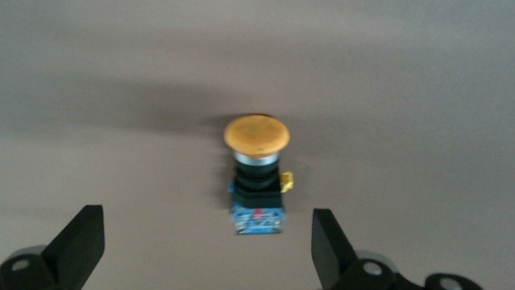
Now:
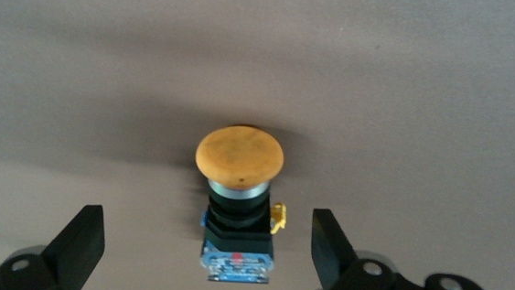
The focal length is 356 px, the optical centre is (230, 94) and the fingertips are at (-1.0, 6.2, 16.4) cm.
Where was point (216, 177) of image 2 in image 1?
[240, 149]
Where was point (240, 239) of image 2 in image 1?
[259, 197]
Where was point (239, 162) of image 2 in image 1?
[256, 138]
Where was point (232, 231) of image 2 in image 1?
[254, 192]
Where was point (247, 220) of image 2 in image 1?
[264, 182]
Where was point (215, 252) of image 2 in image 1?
[241, 209]
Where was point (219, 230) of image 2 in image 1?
[244, 191]
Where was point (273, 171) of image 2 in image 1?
[282, 143]
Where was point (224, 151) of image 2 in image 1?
[245, 131]
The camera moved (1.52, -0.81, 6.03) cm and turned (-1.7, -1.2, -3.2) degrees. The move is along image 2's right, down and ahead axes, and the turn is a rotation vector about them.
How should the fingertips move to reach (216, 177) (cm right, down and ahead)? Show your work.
Same point in image 1: (240, 149)
Lens distortion: small
Without the rotation = (240, 149) rotated by (1.7, 1.2, 3.2) degrees = (245, 139)
Parallax in y = 139 - 177 = -38 px
Pixels from centre = 139 - 94 = 45 px
Depth = (focal length * move down - pixels from centre * move ahead) / parallax = (356 * (-0.81) - 45 * 6.03) / (-38) = (-288.36 - 271.35) / (-38) = -559.71 / (-38) = 14.7 cm
Right of the camera = (x - centre x) * depth / focal length = (216 - 230) * 14.7 / 356 = -0.6 cm
Down from the camera = (y - centre y) * depth / focal length = (177 - 94) * 14.7 / 356 = 3.4 cm
From the fingertips = (right, down, depth) - fingertips = (-0.6, 3.4, 14.7) - (-1.0, 6.2, 16.4) = (0.4, -2.8, -1.7) cm
Between the fingers? no
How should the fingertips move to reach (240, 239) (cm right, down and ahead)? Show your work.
Same point in image 1: (259, 197)
Lens distortion: small
Without the rotation = (259, 197) rotated by (1.7, 1.2, 3.2) degrees = (261, 187)
Parallax in y = 187 - 239 = -52 px
Pixels from centre = 187 - 94 = 93 px
Depth = (focal length * move down - pixels from centre * move ahead) / parallax = (356 * (-0.81) - 93 * 6.03) / (-52) = (-288.36 - 560.79) / (-52) = -849.15 / (-52) = 16.3 cm
Right of the camera = (x - centre x) * depth / focal length = (240 - 230) * 16.3 / 356 = 0.5 cm
Down from the camera = (y - centre y) * depth / focal length = (239 - 94) * 16.3 / 356 = 6.6 cm
From the fingertips = (right, down, depth) - fingertips = (0.5, 6.6, 16.3) - (-1.0, 6.2, 16.4) = (1.5, 0.4, -0.1) cm
Between the fingers? yes
